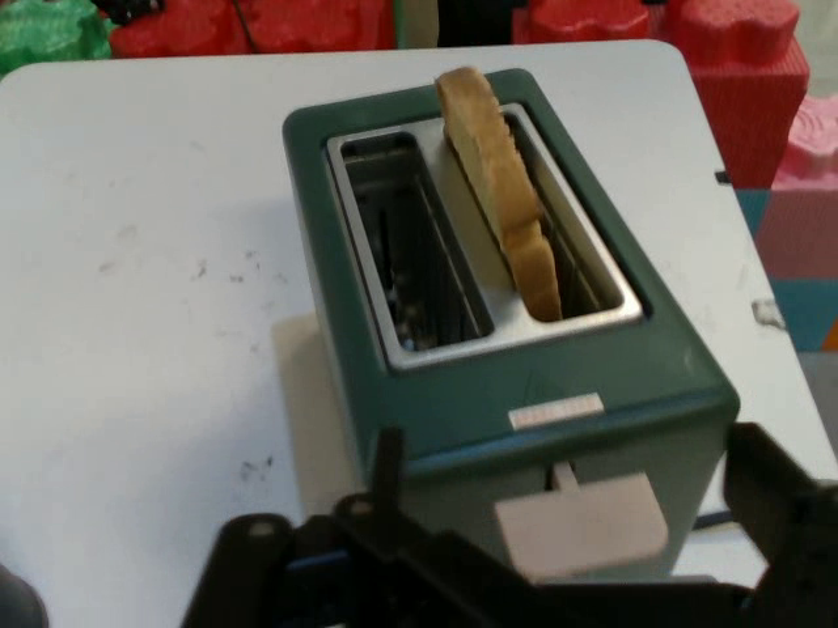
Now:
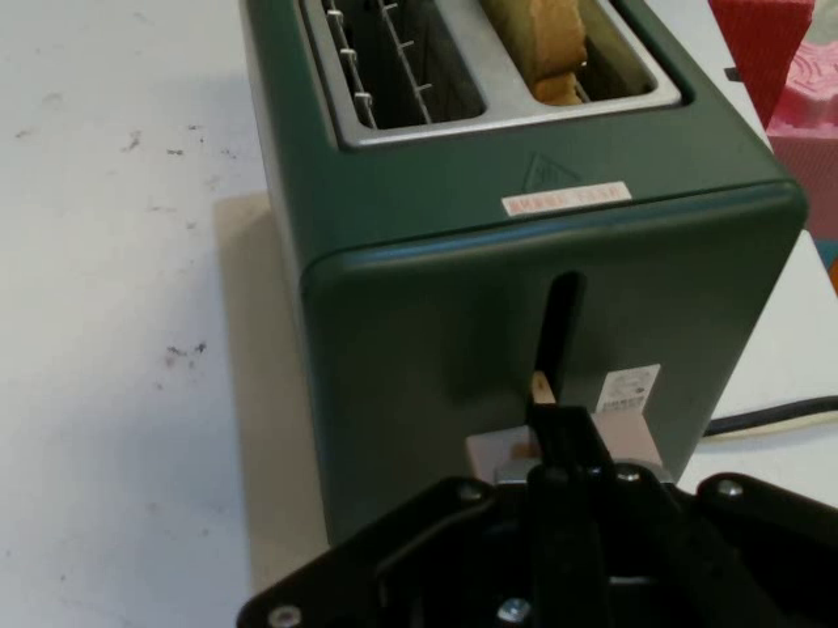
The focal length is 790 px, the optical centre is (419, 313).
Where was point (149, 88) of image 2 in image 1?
[210, 216]
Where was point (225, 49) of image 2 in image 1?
[272, 174]
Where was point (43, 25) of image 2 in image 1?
[113, 157]
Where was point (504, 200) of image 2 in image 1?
[510, 413]
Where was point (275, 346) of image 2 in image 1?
[331, 458]
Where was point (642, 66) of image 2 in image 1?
[612, 282]
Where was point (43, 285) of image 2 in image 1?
[135, 410]
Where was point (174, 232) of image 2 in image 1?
[240, 355]
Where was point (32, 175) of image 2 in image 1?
[117, 306]
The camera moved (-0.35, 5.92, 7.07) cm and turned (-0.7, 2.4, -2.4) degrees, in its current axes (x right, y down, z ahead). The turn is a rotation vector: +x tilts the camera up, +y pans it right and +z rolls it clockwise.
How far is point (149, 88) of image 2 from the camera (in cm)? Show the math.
Match in image 1: (210, 216)
Lens distortion: small
Without the rotation = (210, 216) rotated by (0.7, -2.4, 2.4) degrees = (178, 195)
Shift in y = 195 − 88 = 107 px
Pixels from centre = 195 − 313 = -118 px
Depth = (focal length × move down − pixels from centre × move ahead) ÷ shift = (790 × 5.92 − (-118) × 7.07) ÷ 107 = (4676.8 − (-834.26)) ÷ 107 = 5511.06 ÷ 107 = 51.5 cm
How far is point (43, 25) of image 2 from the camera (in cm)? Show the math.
Match in image 1: (113, 157)
Lens distortion: small
Without the rotation = (113, 157) rotated by (0.7, -2.4, 2.4) degrees = (81, 131)
Shift in y = 131 − 25 = 106 px
Pixels from centre = 131 − 313 = -182 px
Depth = (focal length × move down − pixels from centre × move ahead) ÷ shift = (790 × 5.92 − (-182) × 7.07) ÷ 106 = (4676.8 − (-1286.74)) ÷ 106 = 5963.54 ÷ 106 = 56.3 cm
